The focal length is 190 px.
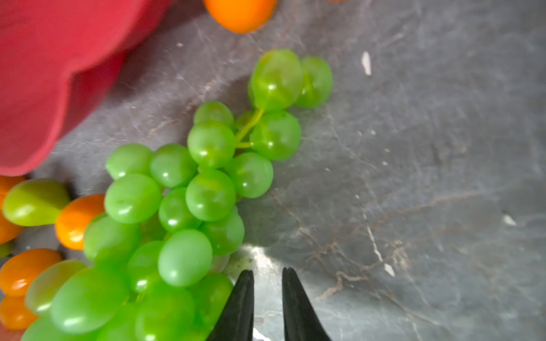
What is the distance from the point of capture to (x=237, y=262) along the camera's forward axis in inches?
4.54

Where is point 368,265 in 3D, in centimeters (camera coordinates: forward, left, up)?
(9.4, -5.0, -4.4)

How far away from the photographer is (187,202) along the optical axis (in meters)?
0.069

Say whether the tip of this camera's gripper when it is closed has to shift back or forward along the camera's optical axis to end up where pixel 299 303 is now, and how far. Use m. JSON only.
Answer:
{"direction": "back", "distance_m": 0.025}

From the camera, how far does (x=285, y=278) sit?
0.087 m

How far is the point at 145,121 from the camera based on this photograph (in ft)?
0.398

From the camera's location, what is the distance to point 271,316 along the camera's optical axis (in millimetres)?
114

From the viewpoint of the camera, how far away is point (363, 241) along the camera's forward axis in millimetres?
93

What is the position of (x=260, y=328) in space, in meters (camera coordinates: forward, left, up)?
(0.117, 0.004, -0.091)

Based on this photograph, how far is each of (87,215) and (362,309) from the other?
15.9 centimetres

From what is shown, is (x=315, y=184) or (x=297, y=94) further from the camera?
(x=315, y=184)

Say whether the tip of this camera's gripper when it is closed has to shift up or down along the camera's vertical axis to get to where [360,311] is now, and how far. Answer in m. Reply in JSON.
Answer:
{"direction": "down", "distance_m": 0.018}

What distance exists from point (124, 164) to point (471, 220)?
0.146 m

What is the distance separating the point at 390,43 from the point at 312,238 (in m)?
0.090

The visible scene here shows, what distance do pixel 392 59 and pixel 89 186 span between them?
204 millimetres

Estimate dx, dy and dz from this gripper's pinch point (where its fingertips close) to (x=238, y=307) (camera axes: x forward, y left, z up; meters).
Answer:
(-0.026, 0.009, 0.004)

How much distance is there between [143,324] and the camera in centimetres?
6.3

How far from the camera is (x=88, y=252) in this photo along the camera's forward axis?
7.1cm

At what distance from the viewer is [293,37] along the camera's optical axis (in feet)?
0.295

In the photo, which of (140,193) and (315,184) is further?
(315,184)

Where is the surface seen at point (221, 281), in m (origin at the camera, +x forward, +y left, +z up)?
(0.080, 0.019, -0.044)

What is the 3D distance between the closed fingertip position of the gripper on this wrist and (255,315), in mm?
40

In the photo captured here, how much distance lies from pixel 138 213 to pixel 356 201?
93 millimetres

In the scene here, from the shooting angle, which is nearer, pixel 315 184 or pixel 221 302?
pixel 221 302
